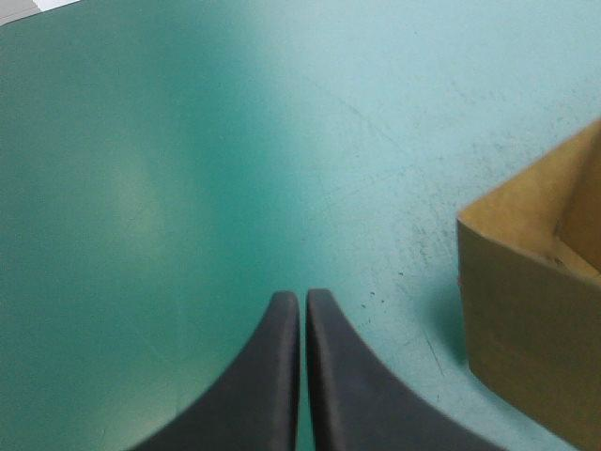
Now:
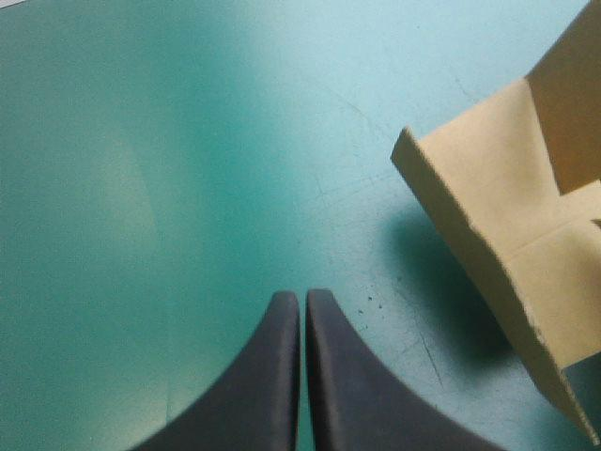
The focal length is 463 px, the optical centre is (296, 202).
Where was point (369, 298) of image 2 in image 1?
[371, 293]
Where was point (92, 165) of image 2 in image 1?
[100, 168]
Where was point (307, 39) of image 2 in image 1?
[308, 46]
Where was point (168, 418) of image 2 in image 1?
[175, 413]
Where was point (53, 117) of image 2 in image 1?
[62, 123]
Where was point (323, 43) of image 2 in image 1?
[324, 49]
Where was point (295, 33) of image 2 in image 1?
[296, 40]
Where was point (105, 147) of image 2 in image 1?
[113, 150]
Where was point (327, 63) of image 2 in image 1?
[328, 68]
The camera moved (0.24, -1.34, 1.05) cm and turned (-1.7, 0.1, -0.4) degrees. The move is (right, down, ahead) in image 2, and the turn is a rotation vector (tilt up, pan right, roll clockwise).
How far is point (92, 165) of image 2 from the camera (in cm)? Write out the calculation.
In image 1: (100, 168)
Lens distortion: small
With the camera's turn undone = (100, 168) rotated by (1.7, -0.1, 0.4) degrees = (99, 153)
Parallax in y = 153 - 165 = -12 px
Pixels from centre = 153 - 202 = -49 px
Depth = (focal length * move down - pixels from centre * move ahead) / parallax = (463 * (-1.34) - (-49) * 1.05) / (-12) = (-620.42 - (-51.45)) / (-12) = -568.97 / (-12) = 47.4 cm
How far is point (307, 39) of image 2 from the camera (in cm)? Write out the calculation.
In image 1: (308, 46)
Lens distortion: small
With the camera's turn undone = (308, 46) rotated by (1.7, -0.1, 0.4) degrees = (308, 31)
Parallax in y = 31 - 39 = -8 px, too small to triangulate
Depth by eye ≈ 48.9 cm
